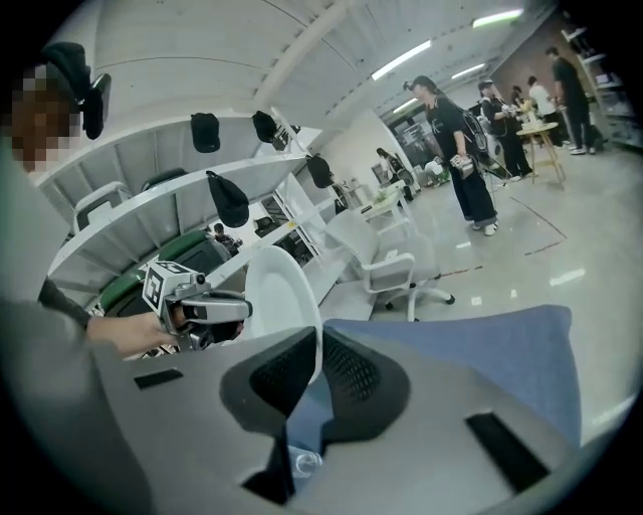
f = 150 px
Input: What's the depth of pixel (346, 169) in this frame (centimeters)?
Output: Approx. 434.3 centimeters.
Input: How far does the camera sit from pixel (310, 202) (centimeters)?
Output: Approx. 163.0 centimeters.
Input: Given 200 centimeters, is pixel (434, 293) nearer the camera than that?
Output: Yes.
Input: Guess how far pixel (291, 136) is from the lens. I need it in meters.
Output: Approx. 1.059 meters.
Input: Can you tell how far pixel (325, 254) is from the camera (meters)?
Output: Approx. 1.471 meters.
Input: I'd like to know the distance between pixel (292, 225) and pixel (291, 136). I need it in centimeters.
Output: Approx. 86.4 centimeters.
